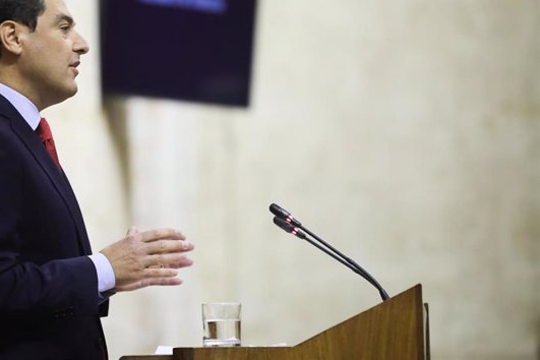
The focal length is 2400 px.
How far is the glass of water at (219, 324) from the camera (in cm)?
568.4
